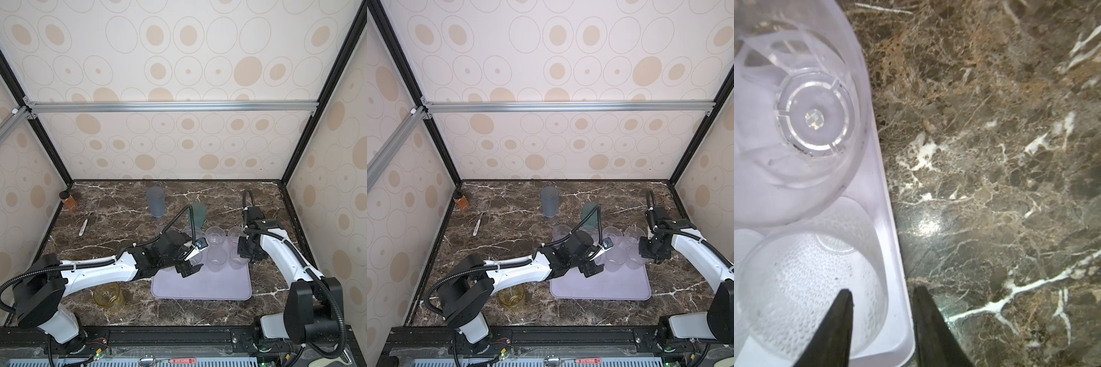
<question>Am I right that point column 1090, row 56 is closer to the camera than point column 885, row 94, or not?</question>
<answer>nope</answer>
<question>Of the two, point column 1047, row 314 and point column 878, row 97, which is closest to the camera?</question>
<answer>point column 878, row 97</answer>
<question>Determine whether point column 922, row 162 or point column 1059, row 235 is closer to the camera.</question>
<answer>point column 922, row 162</answer>
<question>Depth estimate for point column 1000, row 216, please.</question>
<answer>approx. 0.196 m</answer>
